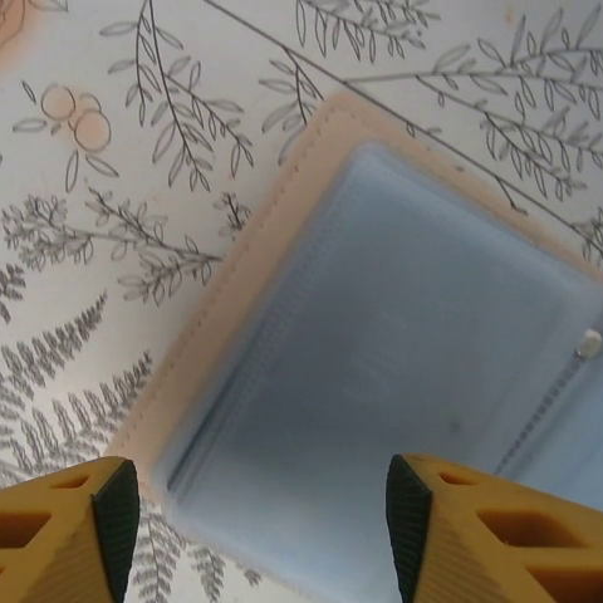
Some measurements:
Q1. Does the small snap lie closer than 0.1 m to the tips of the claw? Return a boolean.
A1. True

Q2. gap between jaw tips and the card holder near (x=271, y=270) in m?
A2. Approximately 0.048 m

